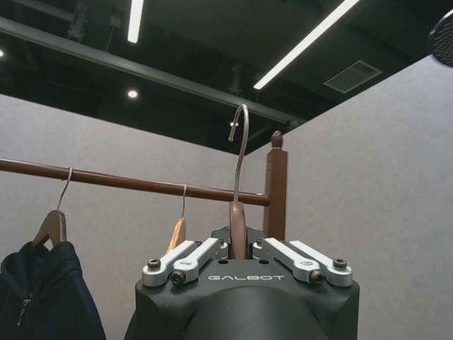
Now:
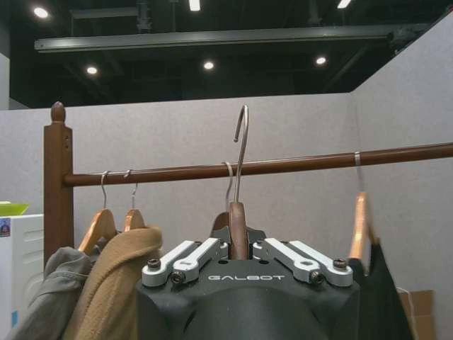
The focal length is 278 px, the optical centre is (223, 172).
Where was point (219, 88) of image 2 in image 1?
[137, 119]
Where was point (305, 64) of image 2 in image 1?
[221, 123]
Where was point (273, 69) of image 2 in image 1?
[193, 117]
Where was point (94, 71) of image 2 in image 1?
[0, 54]
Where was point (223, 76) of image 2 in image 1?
[144, 109]
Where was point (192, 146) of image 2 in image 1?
[84, 163]
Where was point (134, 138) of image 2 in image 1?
[21, 138]
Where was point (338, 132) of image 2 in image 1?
[226, 186]
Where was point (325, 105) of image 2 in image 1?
[220, 161]
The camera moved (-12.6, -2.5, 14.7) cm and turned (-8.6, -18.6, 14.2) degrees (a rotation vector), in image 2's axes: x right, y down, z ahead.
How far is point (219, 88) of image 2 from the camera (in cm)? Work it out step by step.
In image 1: (137, 119)
Lens distortion: small
Corrected for the turn = (137, 119) rotated by (8.6, 18.6, -14.2) degrees = (213, 90)
Shift in x = 213 − 219 = -6 px, too small to triangulate
Depth by eye ≈ 513.8 cm
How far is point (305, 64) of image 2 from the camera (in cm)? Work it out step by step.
In image 1: (221, 123)
Lens distortion: small
Corrected for the turn = (221, 123) rotated by (8.6, 18.6, -14.2) degrees = (296, 66)
Shift in x = 296 − 305 = -9 px, too small to triangulate
Depth by eye ≈ 533.0 cm
